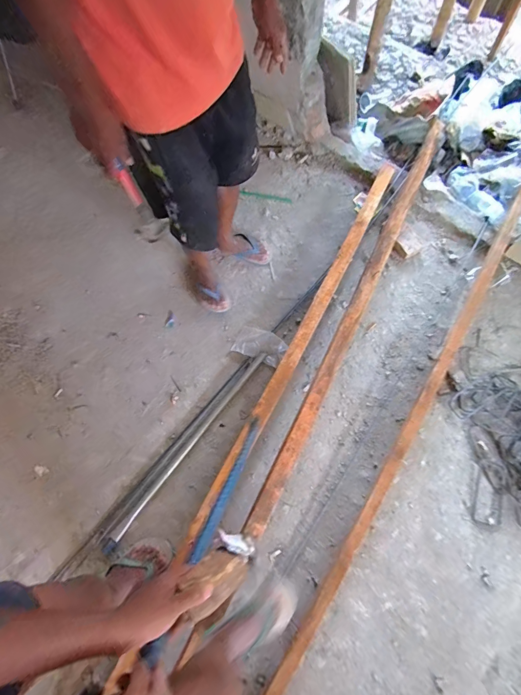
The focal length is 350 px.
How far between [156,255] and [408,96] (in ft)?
4.815

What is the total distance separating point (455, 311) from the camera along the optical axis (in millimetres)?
1360

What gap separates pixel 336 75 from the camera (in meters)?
1.515

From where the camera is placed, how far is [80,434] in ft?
4.216

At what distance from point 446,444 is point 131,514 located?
109.2cm

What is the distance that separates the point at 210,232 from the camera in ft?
3.381

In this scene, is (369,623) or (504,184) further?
(504,184)

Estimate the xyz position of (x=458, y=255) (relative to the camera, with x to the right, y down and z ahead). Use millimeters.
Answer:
(804, -375, 1433)

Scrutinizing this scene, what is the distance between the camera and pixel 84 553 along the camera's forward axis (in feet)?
3.729

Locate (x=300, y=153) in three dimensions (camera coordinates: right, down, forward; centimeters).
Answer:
(18.7, -91.1, 165.5)

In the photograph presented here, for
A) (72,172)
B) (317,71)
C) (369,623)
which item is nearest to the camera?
(369,623)

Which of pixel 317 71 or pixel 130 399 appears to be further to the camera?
pixel 317 71

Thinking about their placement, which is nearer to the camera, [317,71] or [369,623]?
[369,623]

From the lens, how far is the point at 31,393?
1.347m

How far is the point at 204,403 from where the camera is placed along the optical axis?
1.287 meters

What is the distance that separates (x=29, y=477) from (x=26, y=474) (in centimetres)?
1.8

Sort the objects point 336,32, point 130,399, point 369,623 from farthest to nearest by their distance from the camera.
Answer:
point 336,32, point 130,399, point 369,623

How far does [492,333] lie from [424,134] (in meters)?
0.942

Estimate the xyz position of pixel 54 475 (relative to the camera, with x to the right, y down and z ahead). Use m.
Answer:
(-0.731, 0.454, 1.247)

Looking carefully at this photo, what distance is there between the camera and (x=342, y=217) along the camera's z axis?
1537mm

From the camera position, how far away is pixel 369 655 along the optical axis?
103.4 centimetres

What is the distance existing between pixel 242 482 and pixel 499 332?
1.110 meters

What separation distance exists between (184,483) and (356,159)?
1.510 m
